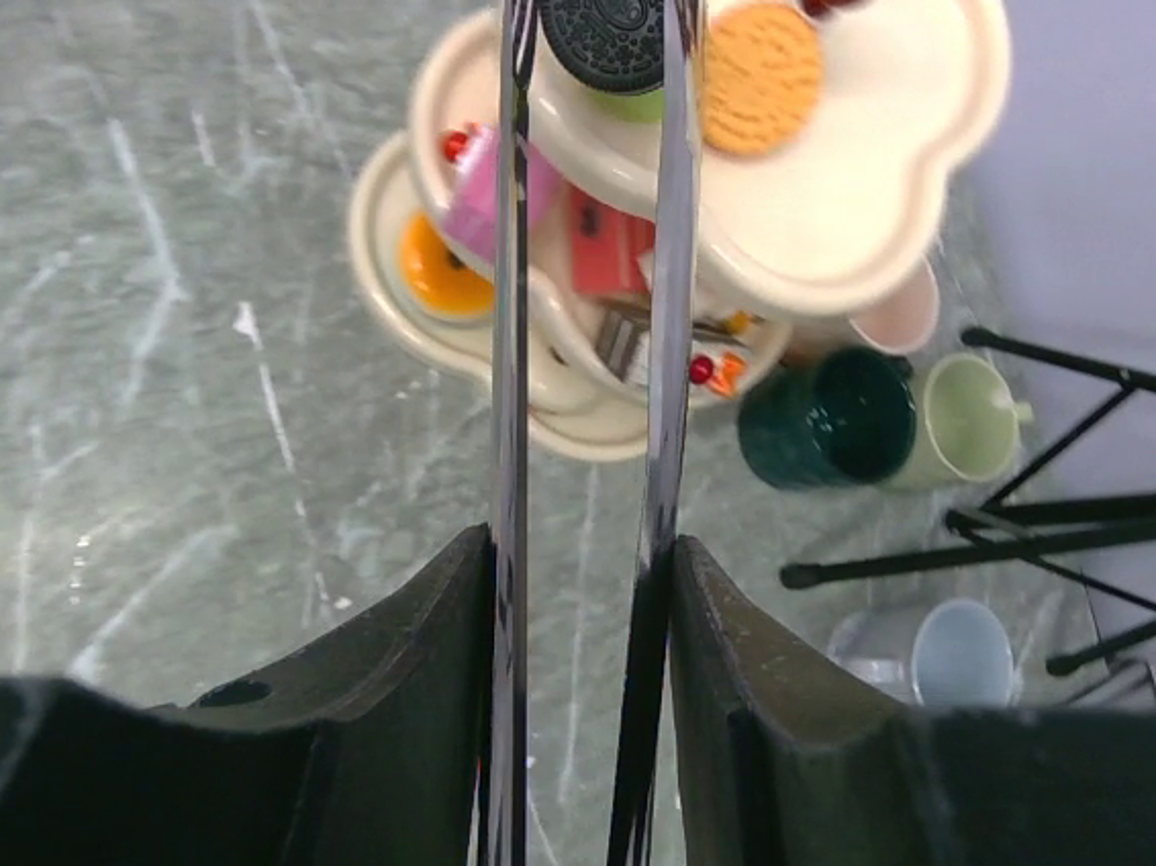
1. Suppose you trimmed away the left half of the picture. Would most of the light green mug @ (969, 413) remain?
yes
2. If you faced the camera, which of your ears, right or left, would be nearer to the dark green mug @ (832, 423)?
left
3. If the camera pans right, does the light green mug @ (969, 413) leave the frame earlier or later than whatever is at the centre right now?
later
